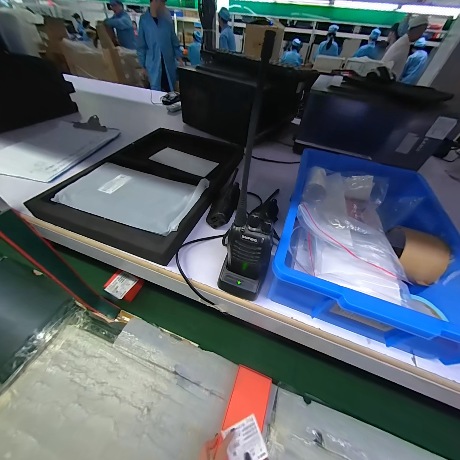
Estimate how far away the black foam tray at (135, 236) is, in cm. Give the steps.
Opposite edges: (25, 206), (243, 151)
Actual span ≈ 51.5 cm
Span in the image = sqrt((243 - 25)^2 + (206 - 151)^2) = 225 px
Focal length ≈ 200 px
Distance = focal length * actual span / span in the image = 200 * 51.5 / 225 = 45.8 cm
